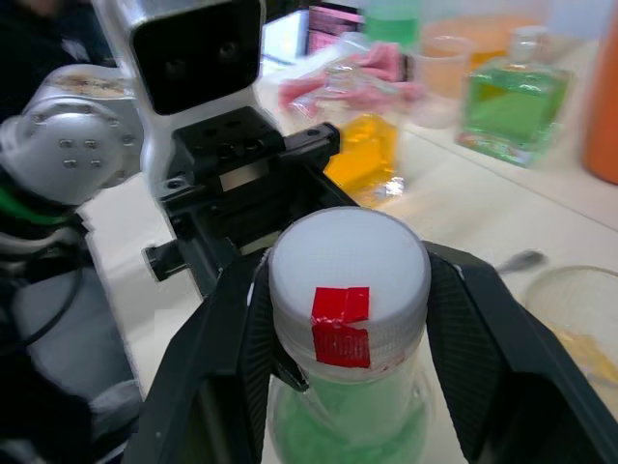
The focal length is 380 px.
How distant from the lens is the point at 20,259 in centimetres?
23.7

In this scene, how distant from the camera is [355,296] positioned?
0.07m

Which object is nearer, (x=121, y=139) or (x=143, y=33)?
(x=143, y=33)

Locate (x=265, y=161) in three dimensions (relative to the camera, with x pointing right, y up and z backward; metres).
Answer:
(-0.017, 0.026, -0.144)

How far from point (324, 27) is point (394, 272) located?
1.11 m

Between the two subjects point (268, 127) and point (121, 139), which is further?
point (121, 139)

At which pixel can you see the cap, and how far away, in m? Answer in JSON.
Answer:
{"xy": [348, 271], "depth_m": 0.080}

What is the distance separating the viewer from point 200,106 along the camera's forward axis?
0.474 feet

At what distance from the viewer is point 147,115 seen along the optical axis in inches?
5.50

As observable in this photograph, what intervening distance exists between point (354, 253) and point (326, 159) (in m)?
0.09

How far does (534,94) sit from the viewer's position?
36.2 cm

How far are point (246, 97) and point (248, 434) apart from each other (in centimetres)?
12.9

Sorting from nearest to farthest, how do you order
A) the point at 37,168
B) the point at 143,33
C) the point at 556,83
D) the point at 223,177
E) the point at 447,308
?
the point at 447,308, the point at 143,33, the point at 223,177, the point at 37,168, the point at 556,83

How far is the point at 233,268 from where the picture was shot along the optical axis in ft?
0.26

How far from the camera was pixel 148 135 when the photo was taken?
15.1cm

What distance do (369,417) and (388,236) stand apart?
49mm

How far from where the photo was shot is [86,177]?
20.0 cm

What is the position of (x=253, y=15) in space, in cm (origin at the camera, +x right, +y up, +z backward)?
(-1.8, 7.0, -12.4)
